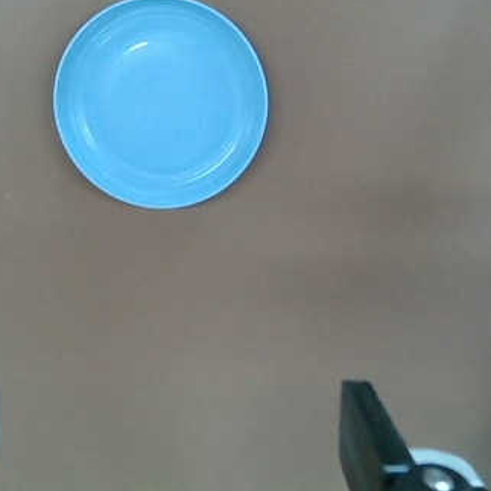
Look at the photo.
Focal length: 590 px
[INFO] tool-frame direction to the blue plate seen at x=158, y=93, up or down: up
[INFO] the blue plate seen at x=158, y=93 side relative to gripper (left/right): left
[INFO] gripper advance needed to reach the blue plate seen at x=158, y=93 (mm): 411
